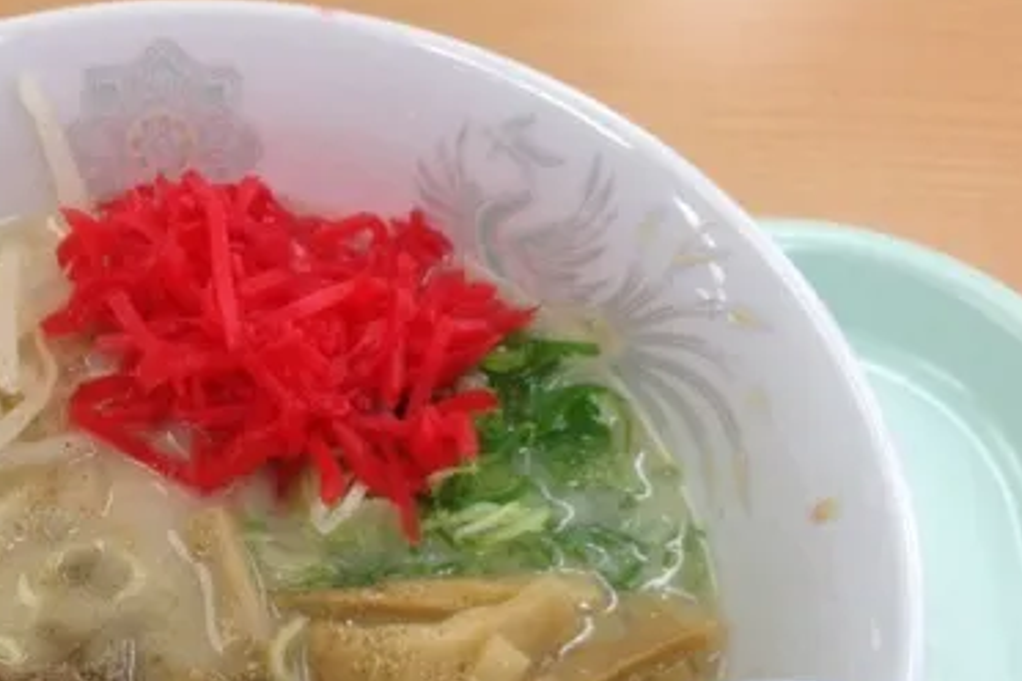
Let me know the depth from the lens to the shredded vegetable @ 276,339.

32.4 cm

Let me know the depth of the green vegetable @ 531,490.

33.4 cm

